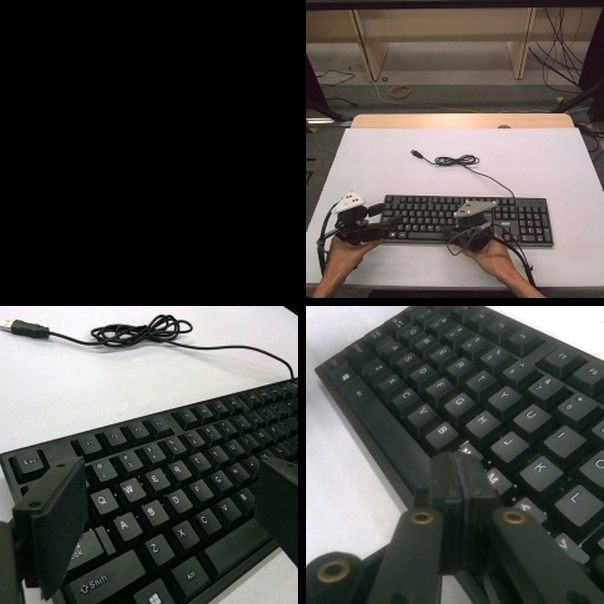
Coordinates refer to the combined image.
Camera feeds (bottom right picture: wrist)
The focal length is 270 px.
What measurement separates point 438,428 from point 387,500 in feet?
0.160

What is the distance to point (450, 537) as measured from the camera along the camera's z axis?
0.077 metres

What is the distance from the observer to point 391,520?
14.0 centimetres

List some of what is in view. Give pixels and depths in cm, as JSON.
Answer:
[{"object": "letter keys", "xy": [538, 431], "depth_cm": 13.0}]

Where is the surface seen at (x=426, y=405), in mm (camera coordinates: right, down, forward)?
(-16, -28, 151)

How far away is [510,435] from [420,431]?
0.153 feet

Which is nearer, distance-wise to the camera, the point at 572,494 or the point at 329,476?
the point at 572,494

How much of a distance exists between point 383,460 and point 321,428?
2.92 inches

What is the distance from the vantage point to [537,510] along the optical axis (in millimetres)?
110

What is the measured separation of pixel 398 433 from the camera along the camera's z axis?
0.147 metres

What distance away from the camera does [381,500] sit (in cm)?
14.7

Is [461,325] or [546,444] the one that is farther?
[461,325]

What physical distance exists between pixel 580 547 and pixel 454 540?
0.180 feet

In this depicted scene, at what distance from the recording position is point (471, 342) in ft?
0.567

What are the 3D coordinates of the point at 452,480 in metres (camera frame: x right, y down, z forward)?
(-0.001, 0.008, 0.085)

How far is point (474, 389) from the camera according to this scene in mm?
151

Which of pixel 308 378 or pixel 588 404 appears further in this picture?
pixel 308 378

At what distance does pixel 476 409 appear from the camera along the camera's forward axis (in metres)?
0.146
